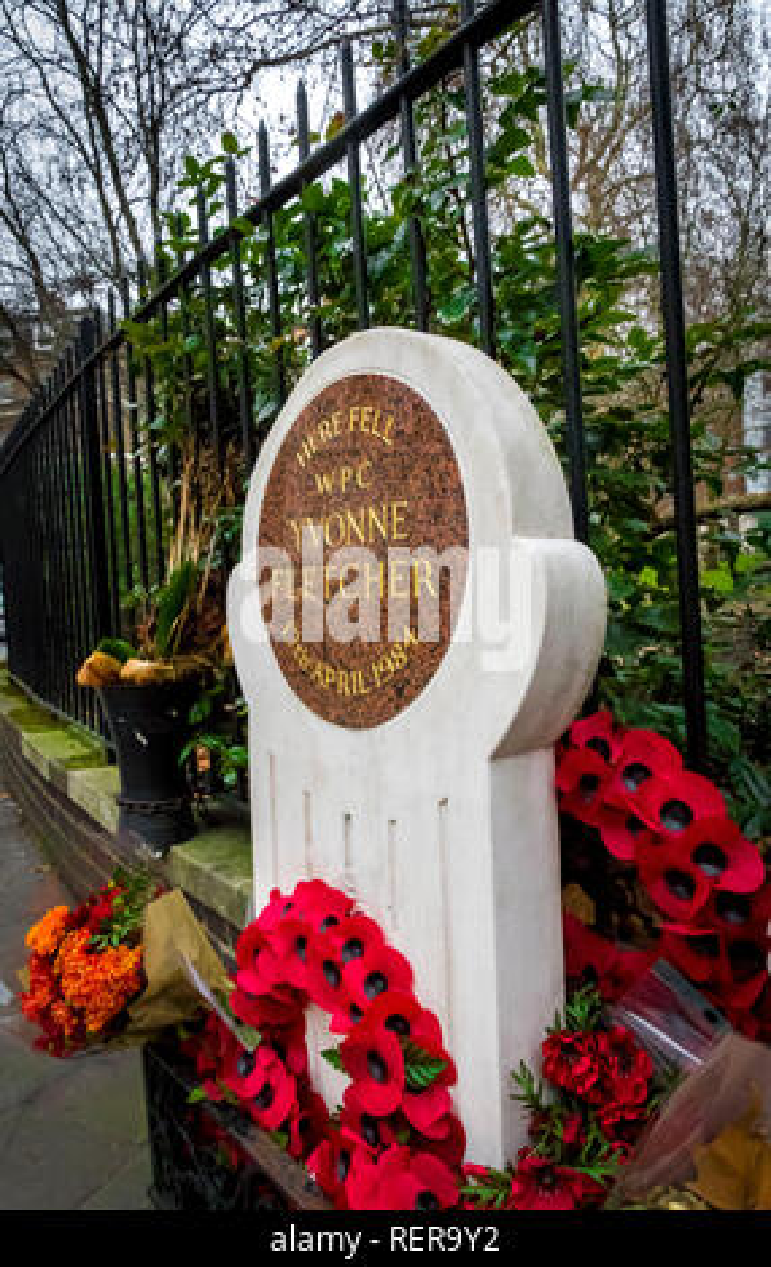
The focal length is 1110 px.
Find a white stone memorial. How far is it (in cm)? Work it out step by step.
Position in the image: (416, 710)
Opposite edges: (384, 330), (473, 1155)
Apparent span = sqrt((473 - 384)^2 + (1155 - 330)^2) = 830 px
Physical span ≈ 94.7 cm
Depth = focal length * physical span / apparent span = 1110 * 94.7 / 830 = 126.6 cm
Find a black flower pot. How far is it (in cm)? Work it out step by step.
Position in the image: (149, 764)
Opposite edges: (144, 686), (157, 855)
Apparent span = sqrt((157 - 144)^2 + (855 - 686)^2) = 169 px
Physical span ≈ 32.8 cm
Depth = focal length * physical span / apparent span = 1110 * 32.8 / 169 = 215.4 cm
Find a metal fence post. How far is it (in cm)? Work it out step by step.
Position in the image: (93, 481)
Opposite edges: (84, 319), (101, 637)
Apparent span = sqrt((101 - 84)^2 + (637 - 319)^2) = 318 px
Physical span ≈ 87.2 cm
Depth = focal length * physical span / apparent span = 1110 * 87.2 / 318 = 304.4 cm
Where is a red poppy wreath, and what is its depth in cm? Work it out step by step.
Position in the image: (373, 1052)
Opposite edges: (268, 904), (419, 1209)
Apparent span = sqrt((419 - 268)^2 + (1209 - 904)^2) = 340 px
Physical span ≈ 40.2 cm
Depth = focal length * physical span / apparent span = 1110 * 40.2 / 340 = 131.2 cm
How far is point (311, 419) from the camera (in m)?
1.47
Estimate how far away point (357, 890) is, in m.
1.38
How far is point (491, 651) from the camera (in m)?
1.21
